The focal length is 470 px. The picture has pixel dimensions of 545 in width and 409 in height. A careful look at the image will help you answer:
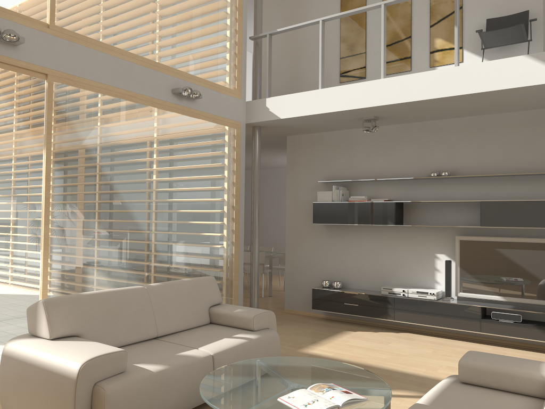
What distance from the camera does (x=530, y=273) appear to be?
17.3 ft

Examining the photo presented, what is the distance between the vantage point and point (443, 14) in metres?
5.99

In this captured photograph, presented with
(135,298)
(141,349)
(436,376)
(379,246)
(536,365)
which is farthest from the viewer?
(379,246)

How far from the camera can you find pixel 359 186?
6.59 meters

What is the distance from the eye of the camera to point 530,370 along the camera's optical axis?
2.70m

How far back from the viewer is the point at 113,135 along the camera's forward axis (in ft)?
15.3

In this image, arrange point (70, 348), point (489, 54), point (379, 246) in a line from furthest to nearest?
point (379, 246), point (489, 54), point (70, 348)

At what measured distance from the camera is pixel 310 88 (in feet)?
23.3

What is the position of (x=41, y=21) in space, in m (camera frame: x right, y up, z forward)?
(-2.00, 1.58, 4.08)

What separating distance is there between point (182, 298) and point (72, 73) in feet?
7.45

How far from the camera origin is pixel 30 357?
10.0 ft

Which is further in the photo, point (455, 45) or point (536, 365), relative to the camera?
point (455, 45)

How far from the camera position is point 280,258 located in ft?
32.3

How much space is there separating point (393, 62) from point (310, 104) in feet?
4.77

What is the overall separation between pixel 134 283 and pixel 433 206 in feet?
12.2

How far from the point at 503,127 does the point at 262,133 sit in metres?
3.27

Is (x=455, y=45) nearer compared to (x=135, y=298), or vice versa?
(x=135, y=298)

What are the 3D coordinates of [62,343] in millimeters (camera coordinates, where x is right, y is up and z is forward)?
(-1392, -919, 3128)

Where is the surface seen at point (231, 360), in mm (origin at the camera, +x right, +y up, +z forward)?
(-315, -1210, 3657)

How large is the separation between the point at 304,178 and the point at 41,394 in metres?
4.86

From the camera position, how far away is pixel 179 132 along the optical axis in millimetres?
5379

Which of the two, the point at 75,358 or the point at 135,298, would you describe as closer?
the point at 75,358

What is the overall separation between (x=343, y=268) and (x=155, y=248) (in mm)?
2811
